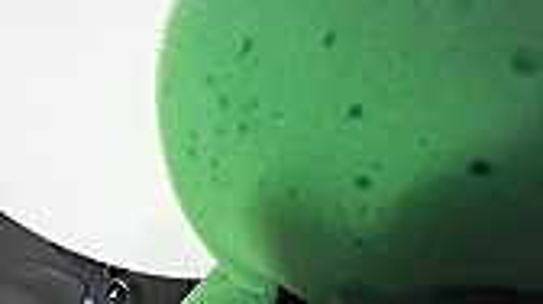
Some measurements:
Question: How far are the surface at <21, 289> and the surface at <24, 270> from each other, in centimeters? Round it. Tell me briefly.
Answer: About 8cm apart.

Question: Report the depth value at the surface at <66, 282>. (in centimeters) Round it. Tell me briefly.
Answer: Roughly 84cm.

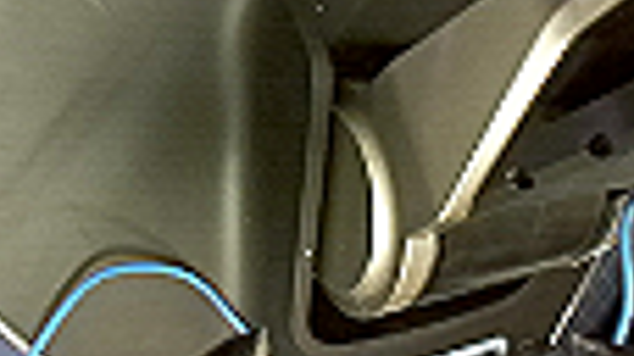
Question: How far are the surface at <175, 286> and the surface at <542, 275> from each other, in centimeters? Round it. Tell me briefly.
Answer: About 31cm apart.

Question: Report the depth value at the surface at <508, 36>. (in centimeters) Round it. Tell me briefly.
Answer: Roughly 17cm.

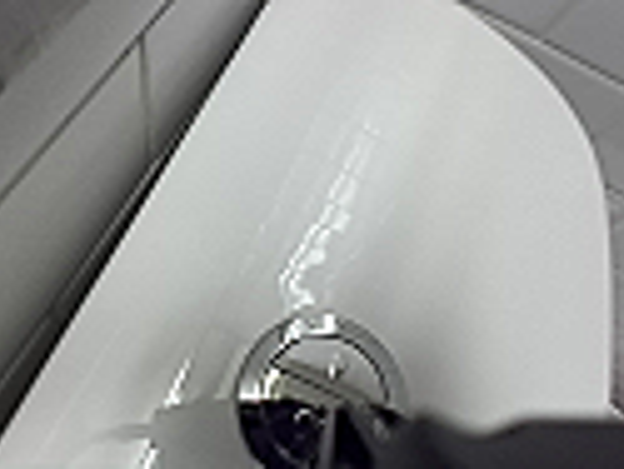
Question: How far are the surface at <571, 42> and the surface at <621, 192> from each other, in centimeters? Round it. Tell me briefly.
Answer: About 14cm apart.

Question: Report the depth value at the surface at <571, 42>. (in centimeters) Round it. Tell me briefly.
Answer: Roughly 31cm.

